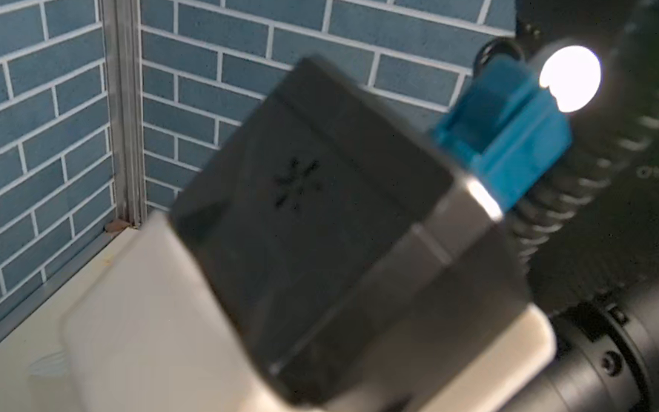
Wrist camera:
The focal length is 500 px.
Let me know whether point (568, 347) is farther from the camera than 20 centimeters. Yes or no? no
